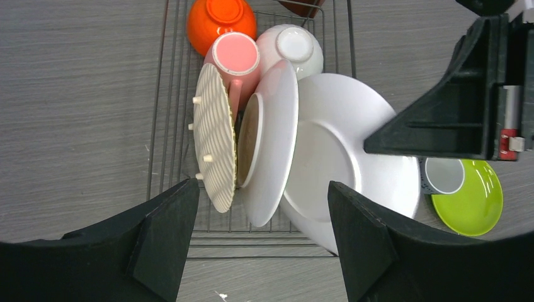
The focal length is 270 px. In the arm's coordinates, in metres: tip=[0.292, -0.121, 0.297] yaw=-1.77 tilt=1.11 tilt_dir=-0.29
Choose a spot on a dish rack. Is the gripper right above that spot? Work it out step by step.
Dish rack: pixel (227, 239)
Going straight down, the gripper lands at: (227, 204)
Gap right in the image ≈ 0.001 m
Gap up in the image ≈ -0.052 m
Image right, in the arm's axes = (cos(yaw), sin(yaw)) = (cos(-1.77), sin(-1.77)) = (-0.198, -0.980)
Image up, in the arm's axes = (-sin(yaw), cos(yaw)) = (0.980, -0.198)
Move = gap right × image right + gap up × image up = 0.001 × (-0.198, -0.980) + (-0.052) × (0.980, -0.198) = (-0.051, 0.009) m
Target = tip + move = (0.292, -0.121) + (-0.051, 0.009) = (0.241, -0.112) m
Length of the move = √((-0.051)² + 0.009²) = 0.052 m
Lined up (within 0.02 m)? 0.052 ≥ 0.02, so no
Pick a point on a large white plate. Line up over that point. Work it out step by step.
Large white plate: pixel (267, 132)
Going straight down, the gripper lands at: (227, 204)
Gap right in the image ≈ 0.024 m
Gap up in the image ≈ 0.060 m
Image right, in the arm's axes = (cos(yaw), sin(yaw)) = (cos(-1.77), sin(-1.77)) = (-0.198, -0.980)
Image up, in the arm's axes = (-sin(yaw), cos(yaw)) = (0.980, -0.198)
Move = gap right × image right + gap up × image up = 0.024 × (-0.198, -0.980) + 0.060 × (0.980, -0.198) = (0.054, -0.035) m
Target = tip + move = (0.292, -0.121) + (0.054, -0.035) = (0.346, -0.156) m
Length of the move = √(0.054² + (-0.035)²) = 0.064 m
Already lined up (within 0.02 m)? 0.064 ≥ 0.02, so no
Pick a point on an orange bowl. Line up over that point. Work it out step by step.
Orange bowl: pixel (217, 17)
Going straight down, the gripper lands at: (227, 204)
Gap right in the image ≈ -0.030 m
Gap up in the image ≈ 0.253 m
Image right, in the arm's axes = (cos(yaw), sin(yaw)) = (cos(-1.77), sin(-1.77)) = (-0.198, -0.980)
Image up, in the arm's axes = (-sin(yaw), cos(yaw)) = (0.980, -0.198)
Move = gap right × image right + gap up × image up = -0.030 × (-0.198, -0.980) + 0.253 × (0.980, -0.198) = (0.254, -0.021) m
Target = tip + move = (0.292, -0.121) + (0.254, -0.021) = (0.546, -0.142) m
Length of the move = √(0.254² + (-0.021)²) = 0.255 m
Already lined up (within 0.02 m)? 0.255 ≥ 0.02, so no
